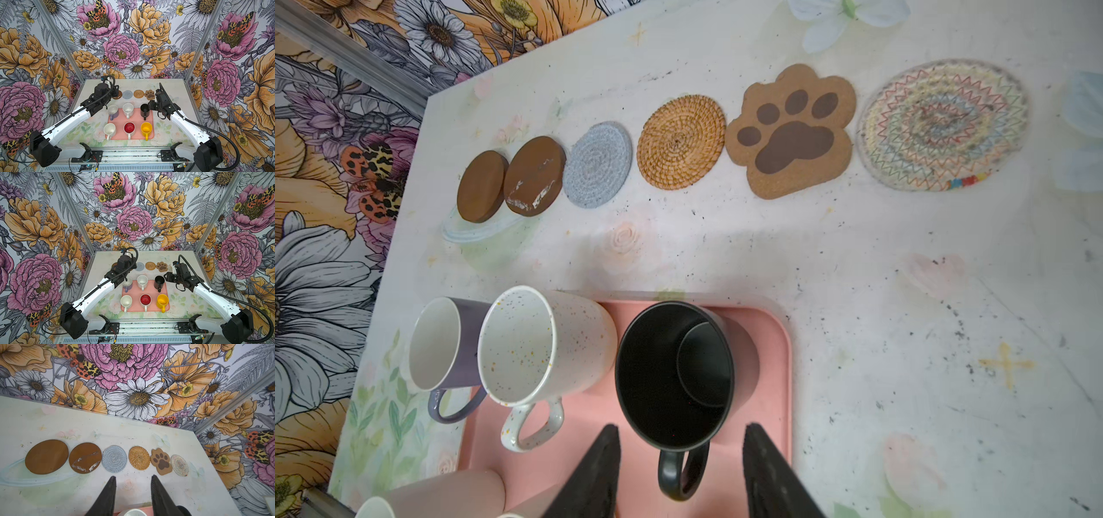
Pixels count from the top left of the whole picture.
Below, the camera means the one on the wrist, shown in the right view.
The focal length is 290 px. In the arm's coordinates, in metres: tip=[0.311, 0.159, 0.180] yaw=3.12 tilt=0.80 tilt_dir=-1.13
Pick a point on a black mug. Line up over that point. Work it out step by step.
Black mug: at (674, 372)
Spot straight below the gripper: (734, 399)
Offset right in the picture ≈ -0.073 m
Offset up in the picture ≈ 0.005 m
Picture right, in the arm's axes = (cos(yaw), sin(yaw)) = (cos(3.12), sin(3.12)) = (-1.000, 0.022)
Picture up, in the arm's axes = (-sin(yaw), cos(yaw)) = (-0.022, -1.000)
Move = offset right * picture right + offset up * picture up = -0.073 * (-1.000, 0.022) + 0.005 * (-0.022, -1.000) = (0.073, -0.007) m
Target = tip + move = (0.311, 0.159) + (0.073, -0.007) = (0.384, 0.152) m
Distance to move = sqrt(0.073^2 + (-0.007)^2) = 0.073 m
Lined up already (within 0.02 m)? 0.073 >= 0.02, so no
